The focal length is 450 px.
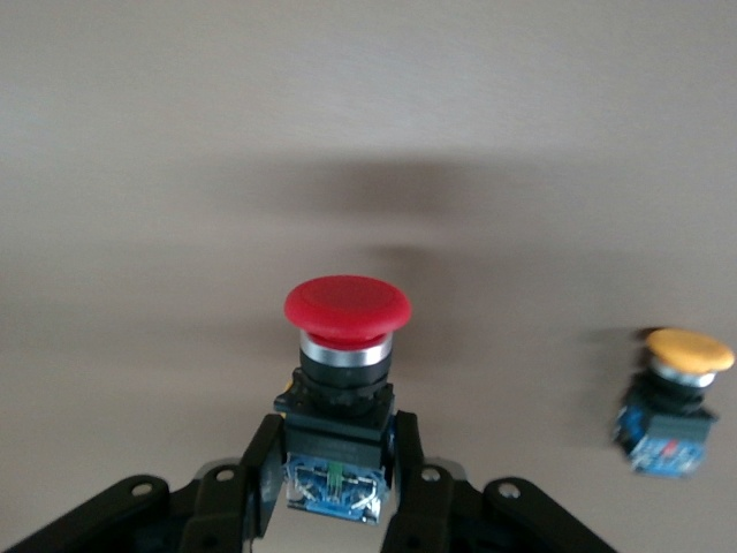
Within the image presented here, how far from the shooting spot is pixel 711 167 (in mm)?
230

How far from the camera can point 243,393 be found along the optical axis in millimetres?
291

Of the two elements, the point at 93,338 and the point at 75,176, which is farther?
the point at 93,338

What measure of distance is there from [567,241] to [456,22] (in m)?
0.129

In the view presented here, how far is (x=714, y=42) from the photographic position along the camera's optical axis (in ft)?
0.702

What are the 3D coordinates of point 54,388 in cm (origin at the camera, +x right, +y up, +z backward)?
(-21.7, -7.6, -30.2)

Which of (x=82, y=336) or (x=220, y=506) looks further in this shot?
(x=82, y=336)

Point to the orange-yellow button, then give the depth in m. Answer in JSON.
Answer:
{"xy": [679, 398], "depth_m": 0.241}

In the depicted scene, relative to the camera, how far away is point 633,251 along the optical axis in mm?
246

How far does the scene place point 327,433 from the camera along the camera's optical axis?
0.144 metres

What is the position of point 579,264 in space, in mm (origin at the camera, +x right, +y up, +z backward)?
(117, 8, -250)

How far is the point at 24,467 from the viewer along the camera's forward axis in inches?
12.74

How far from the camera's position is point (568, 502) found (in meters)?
0.296

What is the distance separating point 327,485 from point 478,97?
0.195 metres

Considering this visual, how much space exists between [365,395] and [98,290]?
21.9cm

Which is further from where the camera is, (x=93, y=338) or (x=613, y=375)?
(x=93, y=338)

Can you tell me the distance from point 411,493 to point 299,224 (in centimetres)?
17.6

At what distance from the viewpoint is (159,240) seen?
0.265 metres
